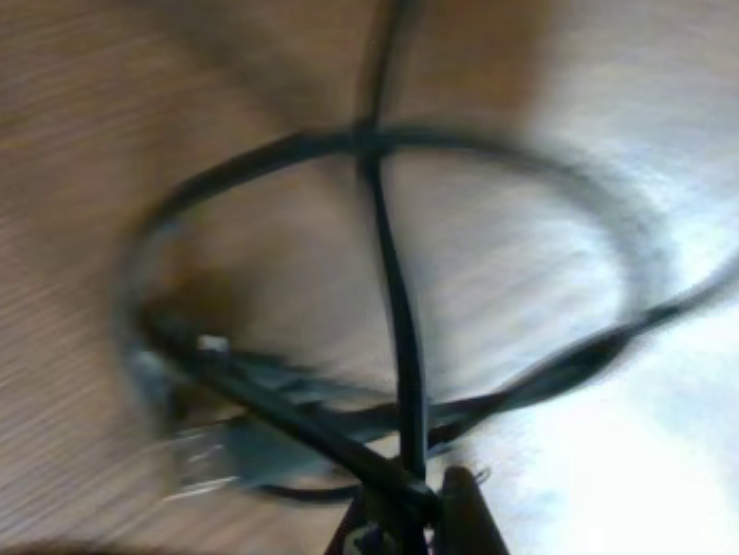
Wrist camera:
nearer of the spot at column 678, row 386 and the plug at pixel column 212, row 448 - the plug at pixel column 212, row 448
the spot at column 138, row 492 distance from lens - 16 centimeters
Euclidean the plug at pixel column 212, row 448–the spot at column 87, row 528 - 3 centimeters
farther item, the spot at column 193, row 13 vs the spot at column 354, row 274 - the spot at column 354, row 274
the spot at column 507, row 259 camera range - 18 centimeters
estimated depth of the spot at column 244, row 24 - 14 centimeters
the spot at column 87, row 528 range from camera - 16 centimeters
